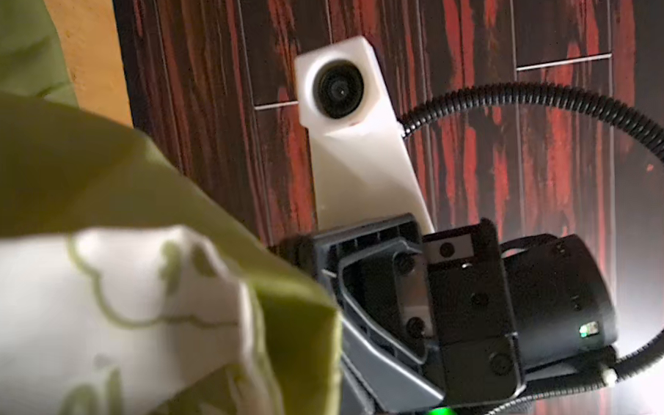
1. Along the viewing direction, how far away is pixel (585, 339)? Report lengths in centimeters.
21.1 cm.
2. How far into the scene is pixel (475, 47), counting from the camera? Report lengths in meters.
0.645 m.
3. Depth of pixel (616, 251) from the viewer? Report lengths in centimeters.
65.5 cm.
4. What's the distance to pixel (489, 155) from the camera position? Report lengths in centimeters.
65.6 cm.
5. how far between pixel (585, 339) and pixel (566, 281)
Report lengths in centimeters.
2.4 cm.
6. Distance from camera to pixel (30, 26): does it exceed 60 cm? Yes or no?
No.
